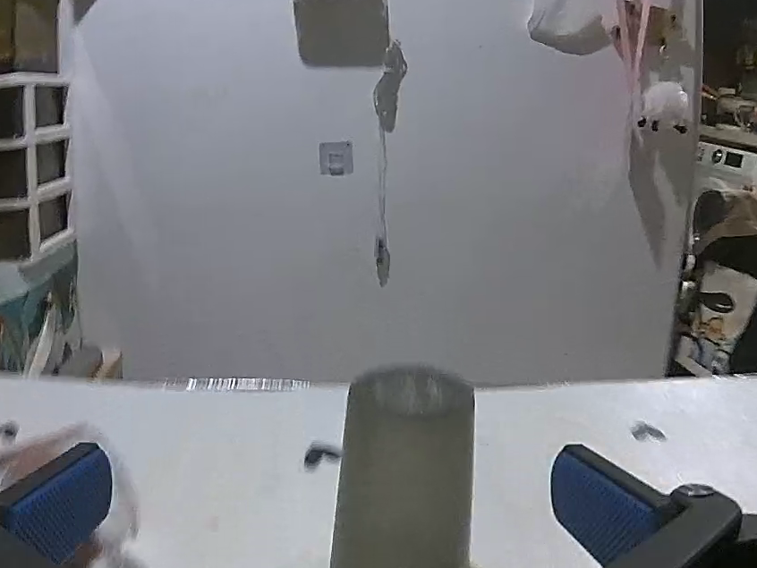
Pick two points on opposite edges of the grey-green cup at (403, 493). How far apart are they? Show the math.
True span ≈ 6.8 cm
Opposite edges: (338, 490), (471, 498)
Span in pixels = √((471 - 338)² + (498 - 490)²) = 133 px
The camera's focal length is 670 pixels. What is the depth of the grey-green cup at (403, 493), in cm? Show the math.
Depth = focal length · true span / span in pixels = 670 · 6.8 / 133 = 34.3 cm
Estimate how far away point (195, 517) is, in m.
0.402
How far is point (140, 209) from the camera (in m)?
1.169
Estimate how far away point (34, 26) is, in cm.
95.9
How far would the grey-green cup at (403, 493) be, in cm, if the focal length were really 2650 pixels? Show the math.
Depth = focal length · true span / span in pixels = 2650 · 6.8 / 133 = 135.5 cm
